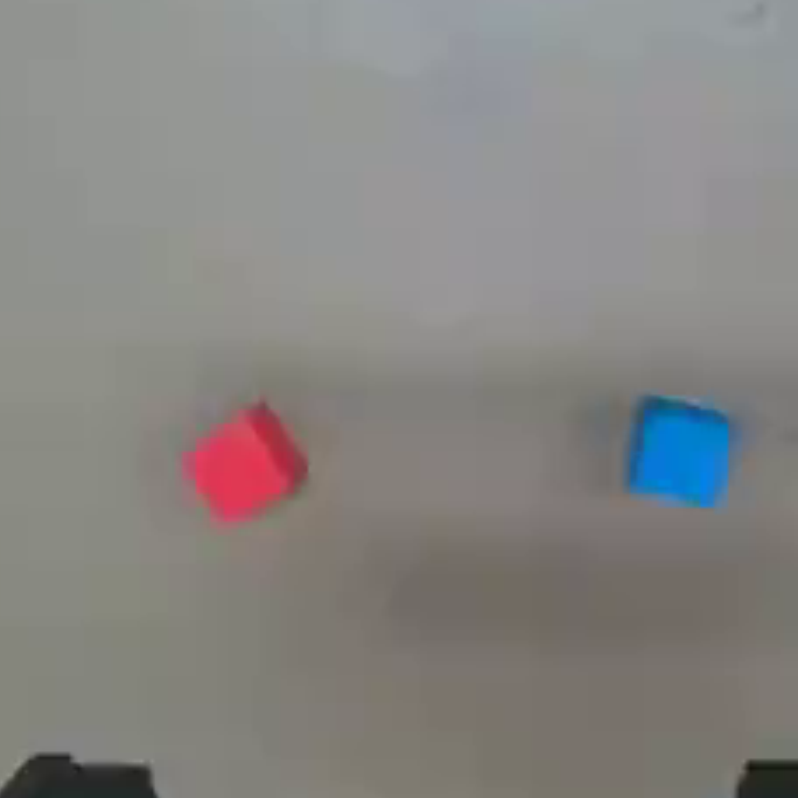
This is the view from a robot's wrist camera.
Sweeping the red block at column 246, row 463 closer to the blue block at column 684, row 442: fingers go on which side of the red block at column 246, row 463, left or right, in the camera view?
left

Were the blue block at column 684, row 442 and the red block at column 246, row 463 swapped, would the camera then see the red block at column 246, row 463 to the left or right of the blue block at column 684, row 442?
right

